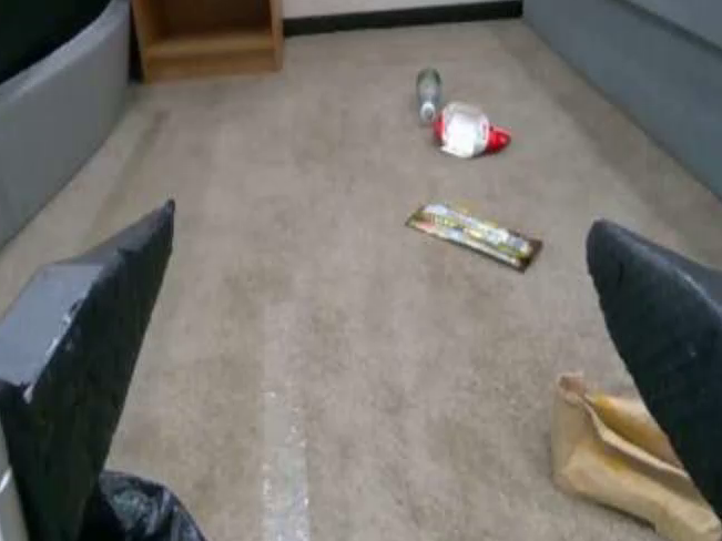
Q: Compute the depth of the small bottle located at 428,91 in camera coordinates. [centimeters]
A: About 124.5 centimeters
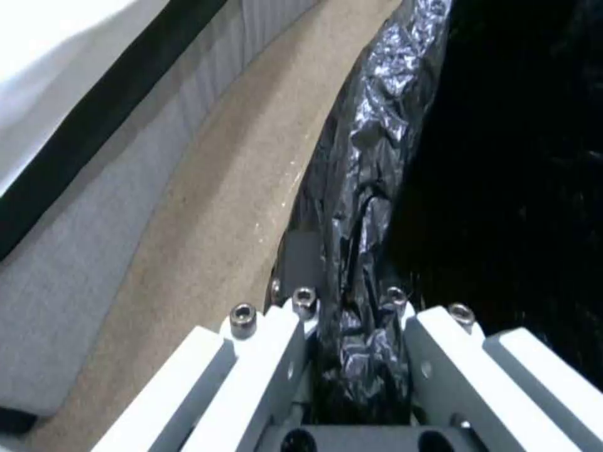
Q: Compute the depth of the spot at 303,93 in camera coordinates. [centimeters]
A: About 70.3 centimeters
